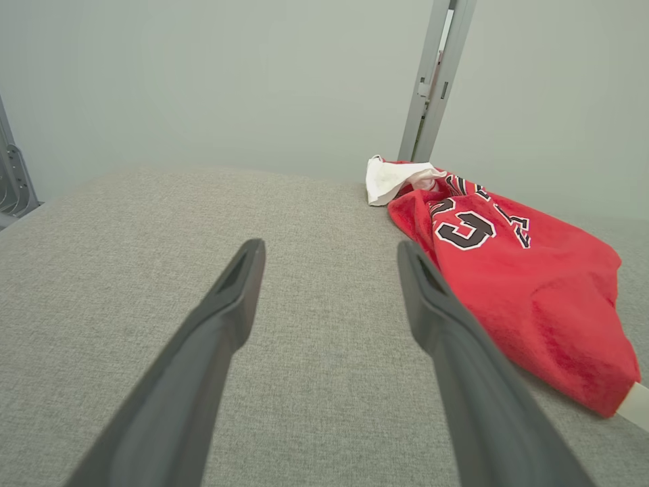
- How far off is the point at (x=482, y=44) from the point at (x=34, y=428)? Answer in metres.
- 0.859 metres
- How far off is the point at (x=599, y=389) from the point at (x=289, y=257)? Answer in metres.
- 0.253 metres
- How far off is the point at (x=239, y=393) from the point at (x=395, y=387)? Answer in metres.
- 0.103 metres
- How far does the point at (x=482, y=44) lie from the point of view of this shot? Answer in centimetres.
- 65.6 centimetres
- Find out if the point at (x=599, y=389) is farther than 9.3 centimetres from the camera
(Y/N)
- Y
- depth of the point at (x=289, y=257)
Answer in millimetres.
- 317 millimetres
